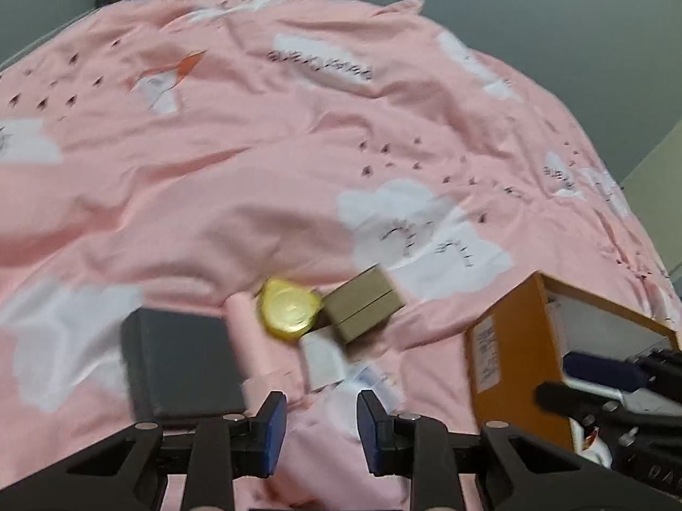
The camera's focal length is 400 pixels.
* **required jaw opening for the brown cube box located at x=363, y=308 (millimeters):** 46
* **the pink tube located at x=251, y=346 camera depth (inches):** 13
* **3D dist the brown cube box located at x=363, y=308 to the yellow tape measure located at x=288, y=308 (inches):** 3
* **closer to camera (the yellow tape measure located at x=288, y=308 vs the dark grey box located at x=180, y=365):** dark grey box
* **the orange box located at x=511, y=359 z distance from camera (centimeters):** 33
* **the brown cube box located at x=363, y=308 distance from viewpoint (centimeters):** 34
